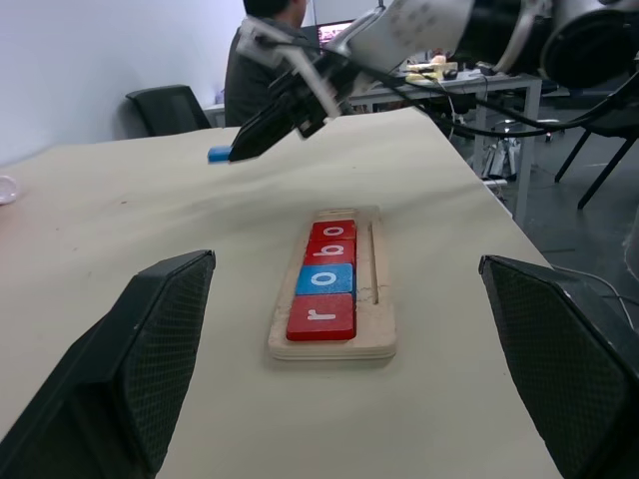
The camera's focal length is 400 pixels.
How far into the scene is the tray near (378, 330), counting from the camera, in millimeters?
Approx. 178 mm.
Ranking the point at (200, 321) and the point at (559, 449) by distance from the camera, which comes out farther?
The point at (200, 321).
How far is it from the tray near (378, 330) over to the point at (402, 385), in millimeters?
Approx. 28 mm.
